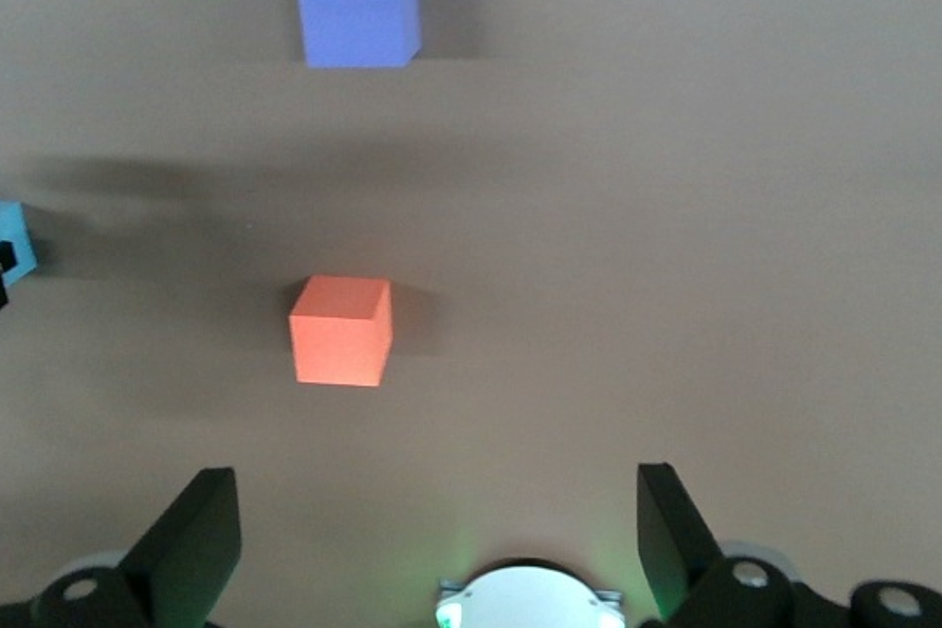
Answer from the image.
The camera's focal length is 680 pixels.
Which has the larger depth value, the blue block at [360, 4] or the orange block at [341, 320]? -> orange block
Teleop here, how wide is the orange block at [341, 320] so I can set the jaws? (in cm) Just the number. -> 7.5
